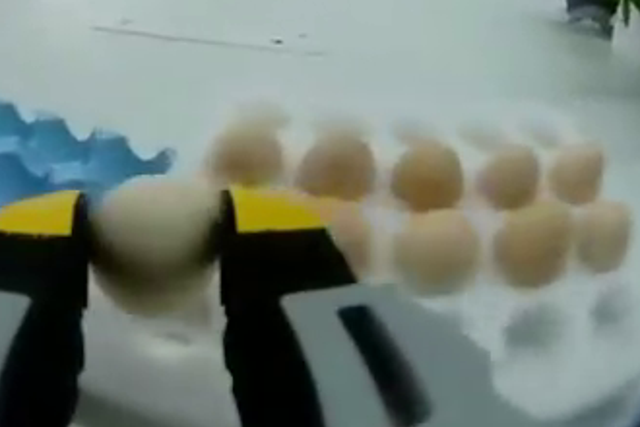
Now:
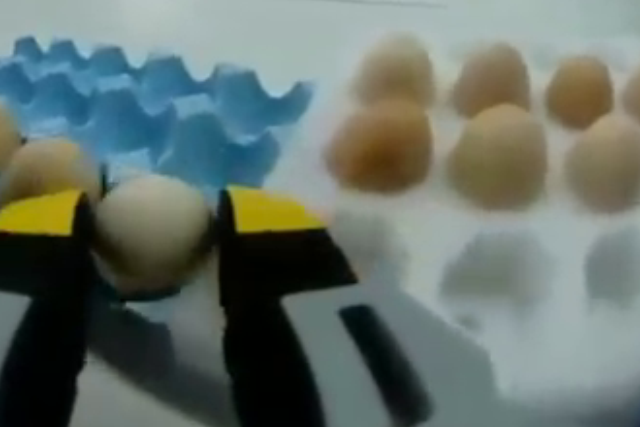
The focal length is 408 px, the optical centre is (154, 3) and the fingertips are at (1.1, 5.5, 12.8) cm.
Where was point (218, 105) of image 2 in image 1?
[90, 169]
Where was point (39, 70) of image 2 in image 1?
out of view
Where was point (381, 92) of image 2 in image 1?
[255, 159]
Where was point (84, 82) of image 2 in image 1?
out of view
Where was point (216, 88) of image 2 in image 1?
[92, 151]
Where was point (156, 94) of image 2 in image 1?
[42, 153]
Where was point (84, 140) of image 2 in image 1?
out of view
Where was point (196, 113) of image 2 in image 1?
[68, 181]
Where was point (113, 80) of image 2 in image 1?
[4, 141]
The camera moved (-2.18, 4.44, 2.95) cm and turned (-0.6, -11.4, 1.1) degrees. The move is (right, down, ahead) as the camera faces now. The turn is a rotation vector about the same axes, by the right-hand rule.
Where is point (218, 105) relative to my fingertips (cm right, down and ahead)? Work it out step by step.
Same point in image 1: (90, 169)
Lens distortion: too large to triangulate
Depth ≈ 20.3 cm
Right of the camera ≈ 3.3 cm
Down from the camera ≈ 5.2 cm
From the fingertips = (right, down, depth) - fingertips = (3.3, 5.2, 20.3) - (1.1, 5.5, 12.8) = (2.2, -0.3, 7.5) cm
Is that point where the fingertips would close? no
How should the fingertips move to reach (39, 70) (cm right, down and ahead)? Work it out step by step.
Same point in image 1: out of view, so can't triangulate
Depth ≈ 28.7 cm
Right of the camera ≈ -8.4 cm
Down from the camera ≈ 4.9 cm
From the fingertips = (right, down, depth) - fingertips = (-8.4, 4.9, 28.7) - (1.1, 5.5, 12.8) = (-9.5, -0.6, 15.9) cm
Is that point where the fingertips would close? no
